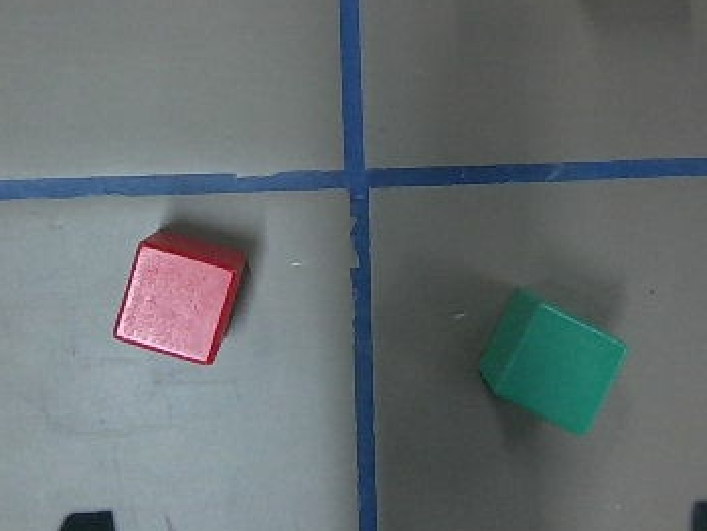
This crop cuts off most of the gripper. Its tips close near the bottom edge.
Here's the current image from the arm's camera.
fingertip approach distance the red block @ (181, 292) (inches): 11.0
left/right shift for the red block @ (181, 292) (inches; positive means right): -3.2
